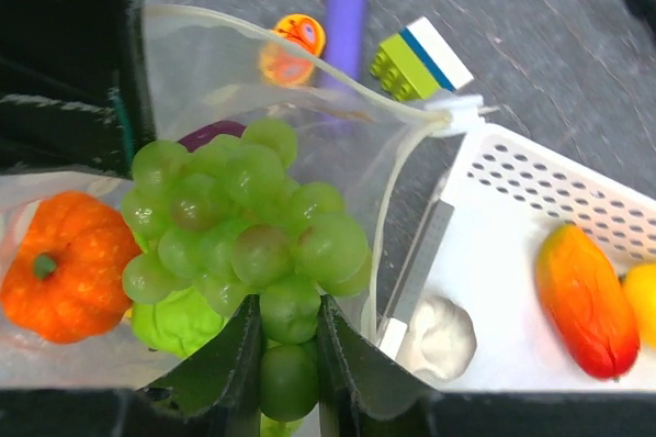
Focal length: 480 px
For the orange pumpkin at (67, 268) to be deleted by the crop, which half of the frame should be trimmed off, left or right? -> left
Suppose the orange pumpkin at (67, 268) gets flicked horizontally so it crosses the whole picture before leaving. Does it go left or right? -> right
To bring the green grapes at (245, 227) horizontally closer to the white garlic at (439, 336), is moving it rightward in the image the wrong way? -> no
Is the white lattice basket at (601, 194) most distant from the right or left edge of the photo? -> left
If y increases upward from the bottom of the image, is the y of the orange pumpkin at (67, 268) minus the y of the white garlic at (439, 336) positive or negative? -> positive
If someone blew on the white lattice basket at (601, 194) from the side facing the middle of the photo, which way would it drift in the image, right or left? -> right
